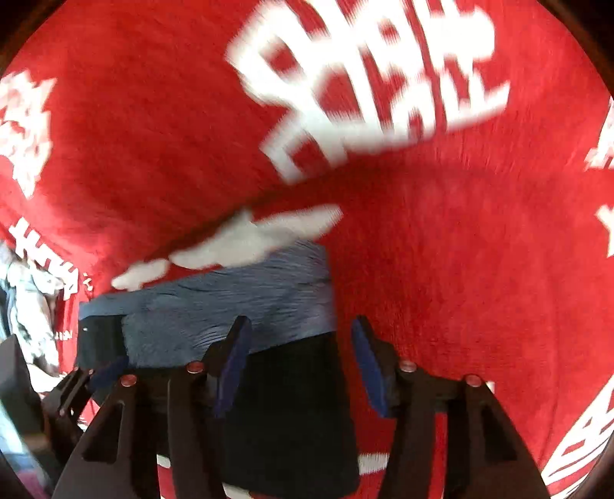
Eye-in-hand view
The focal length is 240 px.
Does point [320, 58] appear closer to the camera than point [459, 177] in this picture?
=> yes
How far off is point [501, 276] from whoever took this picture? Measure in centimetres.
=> around 14.2 centimeters
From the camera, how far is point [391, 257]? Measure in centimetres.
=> around 17.5 centimeters
